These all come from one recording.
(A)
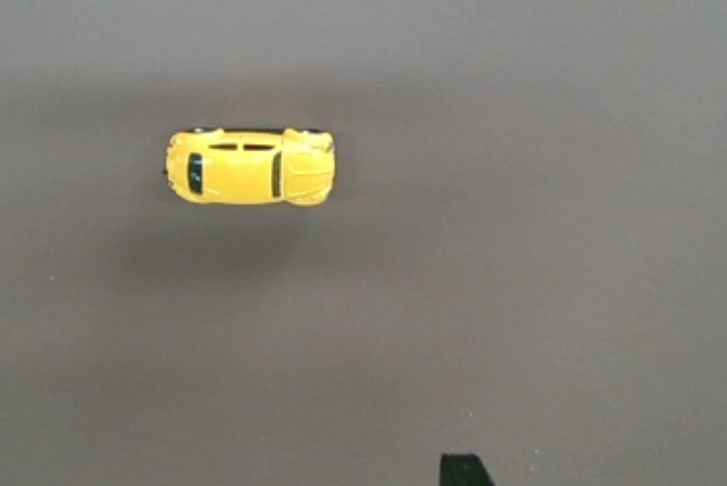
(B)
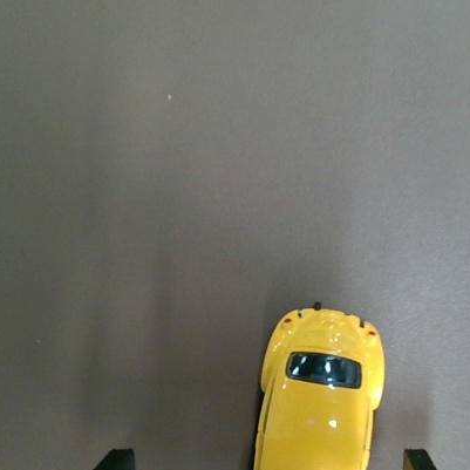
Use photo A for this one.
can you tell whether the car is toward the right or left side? left
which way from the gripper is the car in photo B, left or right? right
